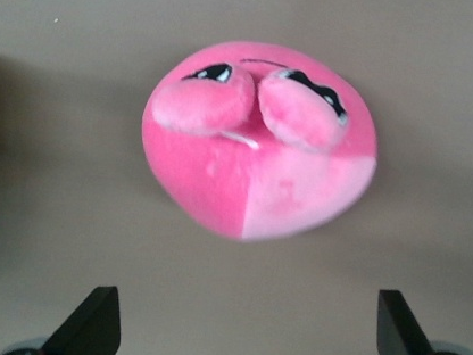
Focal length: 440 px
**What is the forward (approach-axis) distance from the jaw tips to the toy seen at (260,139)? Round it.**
0.11 meters.

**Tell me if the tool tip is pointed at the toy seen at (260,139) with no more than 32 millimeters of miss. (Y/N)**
N.

